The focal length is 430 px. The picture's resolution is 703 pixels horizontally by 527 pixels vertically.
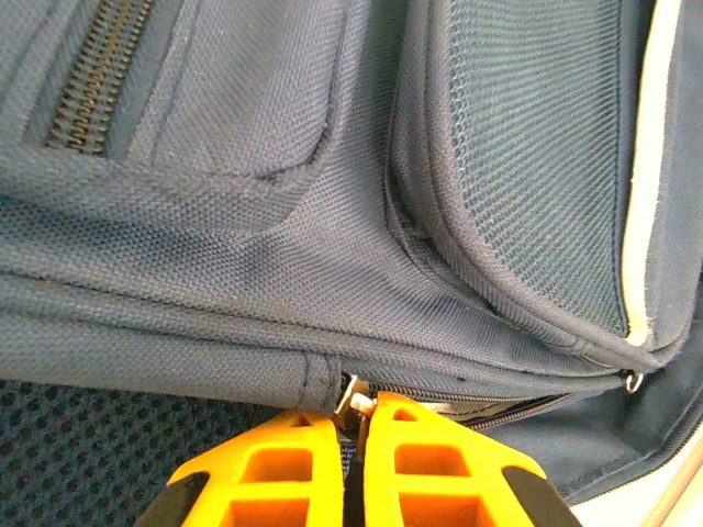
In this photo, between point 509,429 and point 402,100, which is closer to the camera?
point 402,100

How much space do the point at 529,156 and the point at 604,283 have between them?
0.142 feet

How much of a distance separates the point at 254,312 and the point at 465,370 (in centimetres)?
5.3

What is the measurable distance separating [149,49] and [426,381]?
0.282ft

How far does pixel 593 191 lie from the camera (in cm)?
12.0

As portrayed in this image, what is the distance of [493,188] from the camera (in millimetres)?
95

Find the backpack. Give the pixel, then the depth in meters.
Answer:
[331,220], 0.084 meters

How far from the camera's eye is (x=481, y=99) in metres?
0.093

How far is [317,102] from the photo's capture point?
0.083 m

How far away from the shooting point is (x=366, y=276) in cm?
8.8

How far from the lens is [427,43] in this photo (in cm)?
8.2

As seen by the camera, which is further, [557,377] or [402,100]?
[557,377]

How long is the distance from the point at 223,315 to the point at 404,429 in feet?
0.121

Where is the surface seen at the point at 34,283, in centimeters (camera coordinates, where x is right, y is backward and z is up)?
(-4.5, -6.2, -0.3)

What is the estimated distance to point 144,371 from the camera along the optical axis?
2.68 inches

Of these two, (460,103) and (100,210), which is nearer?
(100,210)

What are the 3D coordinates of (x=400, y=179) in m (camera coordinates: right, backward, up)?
(0.011, -0.091, 0.018)

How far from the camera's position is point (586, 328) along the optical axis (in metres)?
0.106
